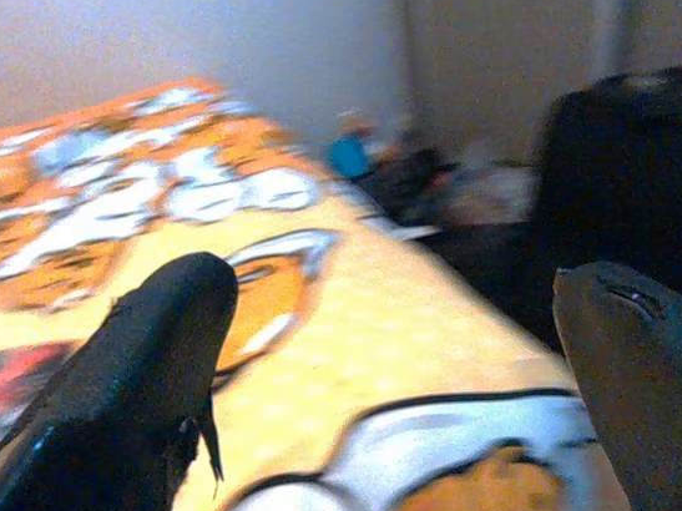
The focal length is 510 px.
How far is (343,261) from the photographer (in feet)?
1.54

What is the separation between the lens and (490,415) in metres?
0.34

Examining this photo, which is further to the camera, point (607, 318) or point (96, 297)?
point (96, 297)

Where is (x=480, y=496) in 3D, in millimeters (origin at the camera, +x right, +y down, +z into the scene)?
(88, 152, 319)

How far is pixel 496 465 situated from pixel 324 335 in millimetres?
147

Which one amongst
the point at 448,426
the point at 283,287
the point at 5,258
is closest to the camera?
the point at 448,426

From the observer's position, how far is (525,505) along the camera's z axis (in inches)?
13.07

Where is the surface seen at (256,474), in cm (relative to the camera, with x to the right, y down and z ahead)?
(-5.0, 13.0, 30.6)

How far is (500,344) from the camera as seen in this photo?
1.280ft

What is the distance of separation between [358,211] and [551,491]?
1.164 ft

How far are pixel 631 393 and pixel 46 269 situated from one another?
624 millimetres

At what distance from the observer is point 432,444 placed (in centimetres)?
32.1

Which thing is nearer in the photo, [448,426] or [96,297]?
[448,426]

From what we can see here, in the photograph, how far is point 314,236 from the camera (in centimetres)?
51.9

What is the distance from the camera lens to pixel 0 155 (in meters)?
1.02

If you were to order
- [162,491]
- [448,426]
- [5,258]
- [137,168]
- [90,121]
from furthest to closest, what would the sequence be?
[90,121] → [137,168] → [5,258] → [448,426] → [162,491]

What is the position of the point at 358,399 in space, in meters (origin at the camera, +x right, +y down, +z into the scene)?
(0.012, 0.095, 0.337)

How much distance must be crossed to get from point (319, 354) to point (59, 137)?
0.83m

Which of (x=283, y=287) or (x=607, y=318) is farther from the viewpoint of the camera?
(x=283, y=287)

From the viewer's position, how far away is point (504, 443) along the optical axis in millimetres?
336

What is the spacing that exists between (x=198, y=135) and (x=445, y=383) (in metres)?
0.69

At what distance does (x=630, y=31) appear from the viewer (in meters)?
0.91

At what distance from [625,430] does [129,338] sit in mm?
75
